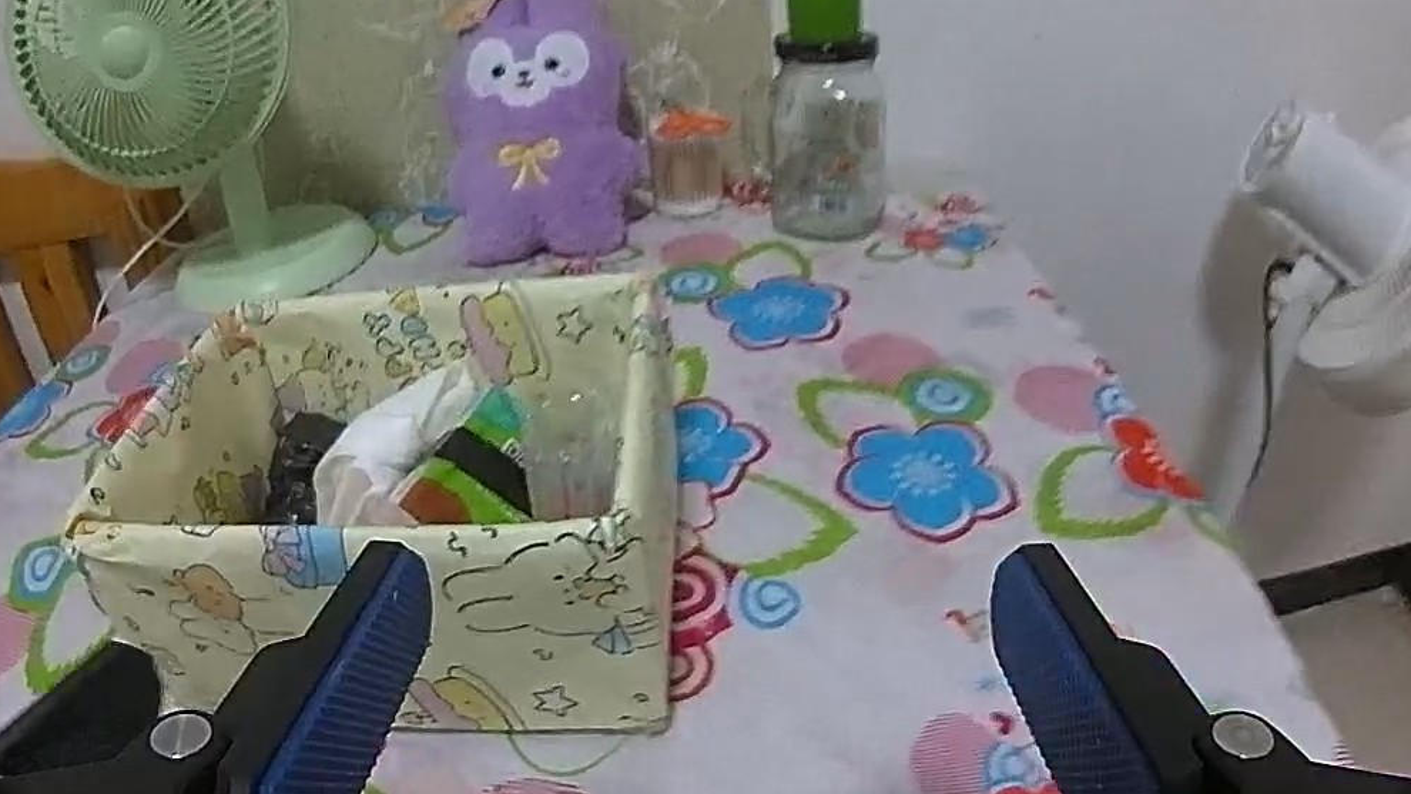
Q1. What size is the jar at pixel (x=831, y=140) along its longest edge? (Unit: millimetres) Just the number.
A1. 137

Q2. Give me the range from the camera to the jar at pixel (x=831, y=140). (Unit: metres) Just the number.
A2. 0.579

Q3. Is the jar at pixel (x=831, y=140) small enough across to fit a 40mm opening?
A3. No.

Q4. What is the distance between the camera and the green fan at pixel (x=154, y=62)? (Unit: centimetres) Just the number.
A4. 44.9

